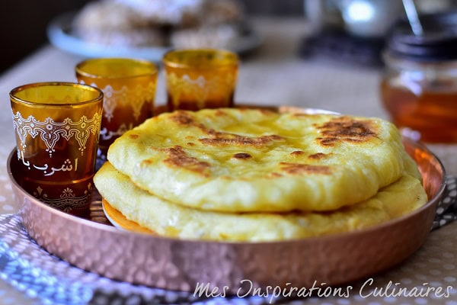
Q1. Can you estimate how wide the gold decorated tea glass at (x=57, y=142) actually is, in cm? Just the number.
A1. 6

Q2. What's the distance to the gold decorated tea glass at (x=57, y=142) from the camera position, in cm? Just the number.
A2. 65

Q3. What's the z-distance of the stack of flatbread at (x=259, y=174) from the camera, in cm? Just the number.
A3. 59

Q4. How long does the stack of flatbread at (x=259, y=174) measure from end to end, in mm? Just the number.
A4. 207

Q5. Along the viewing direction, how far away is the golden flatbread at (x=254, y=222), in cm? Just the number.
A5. 57

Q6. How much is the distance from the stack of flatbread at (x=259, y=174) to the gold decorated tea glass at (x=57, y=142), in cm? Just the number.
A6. 15

